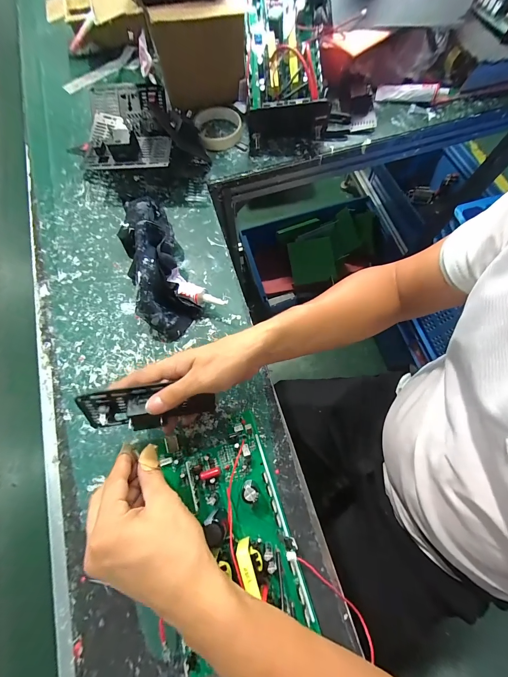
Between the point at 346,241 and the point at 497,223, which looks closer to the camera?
the point at 497,223

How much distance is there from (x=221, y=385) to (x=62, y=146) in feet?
1.77

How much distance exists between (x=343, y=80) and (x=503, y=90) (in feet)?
1.02

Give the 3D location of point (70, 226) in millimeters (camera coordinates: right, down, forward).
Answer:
(-290, -178, 429)

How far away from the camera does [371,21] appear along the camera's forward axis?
0.44 metres

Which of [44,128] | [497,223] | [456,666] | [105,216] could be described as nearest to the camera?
[497,223]

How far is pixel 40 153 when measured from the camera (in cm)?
47.0

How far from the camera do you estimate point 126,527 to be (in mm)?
196

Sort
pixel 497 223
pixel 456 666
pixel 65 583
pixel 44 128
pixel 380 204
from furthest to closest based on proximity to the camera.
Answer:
pixel 380 204, pixel 456 666, pixel 44 128, pixel 65 583, pixel 497 223

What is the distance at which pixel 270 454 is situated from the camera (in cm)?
32.6

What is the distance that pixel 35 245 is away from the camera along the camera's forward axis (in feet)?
1.37

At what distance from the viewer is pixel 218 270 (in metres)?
0.40

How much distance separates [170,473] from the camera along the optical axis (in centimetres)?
31.5

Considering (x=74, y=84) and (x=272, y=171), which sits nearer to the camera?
(x=272, y=171)

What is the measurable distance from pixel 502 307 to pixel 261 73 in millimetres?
533

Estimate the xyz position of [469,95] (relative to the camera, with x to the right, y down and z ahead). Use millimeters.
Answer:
(402, -453, 494)

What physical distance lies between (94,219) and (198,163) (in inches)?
7.64

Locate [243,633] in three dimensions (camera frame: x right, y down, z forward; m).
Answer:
(-0.007, 0.199, 0.182)

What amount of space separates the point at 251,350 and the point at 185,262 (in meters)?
0.21

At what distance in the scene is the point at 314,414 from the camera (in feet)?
1.65

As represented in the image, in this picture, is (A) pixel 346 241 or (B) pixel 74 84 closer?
(B) pixel 74 84

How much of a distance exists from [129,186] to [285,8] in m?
0.42

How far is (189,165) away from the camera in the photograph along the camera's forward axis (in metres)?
0.45
